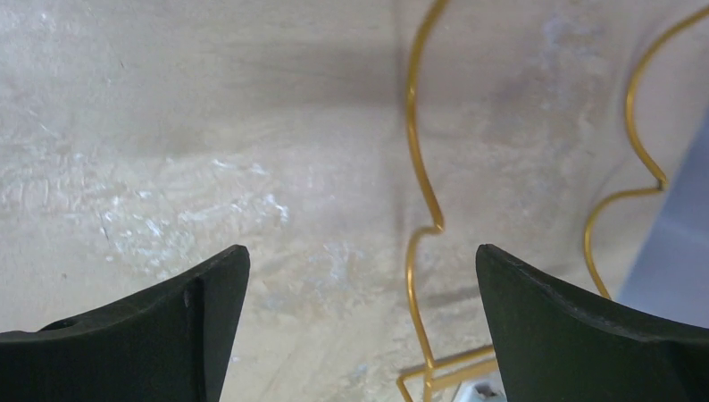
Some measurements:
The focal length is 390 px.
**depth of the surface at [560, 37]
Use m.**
Close to 0.212 m.

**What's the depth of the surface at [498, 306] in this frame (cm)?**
It's about 12.3 cm away.

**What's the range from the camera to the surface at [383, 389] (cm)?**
The surface at [383, 389] sits about 31.0 cm away.

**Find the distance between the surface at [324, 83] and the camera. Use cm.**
About 18.8 cm.

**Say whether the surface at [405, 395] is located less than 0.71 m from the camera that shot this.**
yes

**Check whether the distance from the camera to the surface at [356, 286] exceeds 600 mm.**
no

